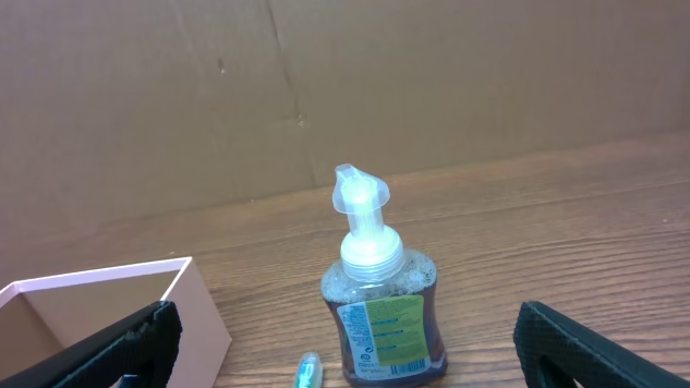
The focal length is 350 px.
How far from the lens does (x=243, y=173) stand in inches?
24.97

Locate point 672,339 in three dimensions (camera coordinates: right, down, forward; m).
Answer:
(0.247, 0.110, 0.268)

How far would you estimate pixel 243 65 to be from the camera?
55.1cm

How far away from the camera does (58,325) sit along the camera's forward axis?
344 mm

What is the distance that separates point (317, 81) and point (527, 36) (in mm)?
320

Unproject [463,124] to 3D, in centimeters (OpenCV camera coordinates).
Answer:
(19.6, -11.4, 58.3)

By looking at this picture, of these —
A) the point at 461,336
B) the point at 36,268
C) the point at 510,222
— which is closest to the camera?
the point at 461,336

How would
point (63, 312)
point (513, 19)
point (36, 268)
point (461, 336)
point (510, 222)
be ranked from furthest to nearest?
point (36, 268) → point (513, 19) → point (510, 222) → point (63, 312) → point (461, 336)

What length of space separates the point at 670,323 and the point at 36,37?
852 millimetres

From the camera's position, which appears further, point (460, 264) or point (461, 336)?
point (460, 264)

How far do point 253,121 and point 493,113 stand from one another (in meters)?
0.394

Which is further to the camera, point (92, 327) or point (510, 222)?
point (510, 222)

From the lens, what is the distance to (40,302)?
12.93 inches

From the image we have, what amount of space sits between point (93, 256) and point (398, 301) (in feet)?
1.847

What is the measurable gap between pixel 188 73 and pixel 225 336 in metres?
0.418

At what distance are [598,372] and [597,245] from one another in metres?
0.378

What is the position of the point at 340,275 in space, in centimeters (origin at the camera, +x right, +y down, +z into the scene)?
(-0.3, 5.6, 24.3)

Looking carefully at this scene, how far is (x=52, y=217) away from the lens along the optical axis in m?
0.685

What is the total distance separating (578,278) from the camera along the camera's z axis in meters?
0.337

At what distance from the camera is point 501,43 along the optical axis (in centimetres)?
52.5

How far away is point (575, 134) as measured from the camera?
1.914ft

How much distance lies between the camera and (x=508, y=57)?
534 mm
